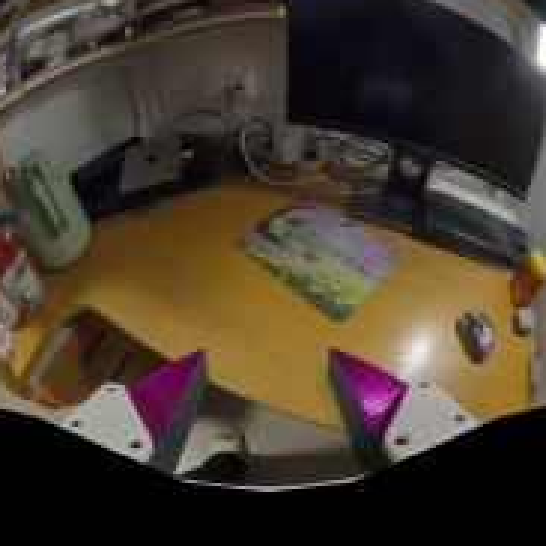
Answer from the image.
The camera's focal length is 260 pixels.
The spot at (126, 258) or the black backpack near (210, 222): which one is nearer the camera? I can't answer that: there isn't a black backpack in the photo.
Is a big black monitor visible? Return a boolean. True
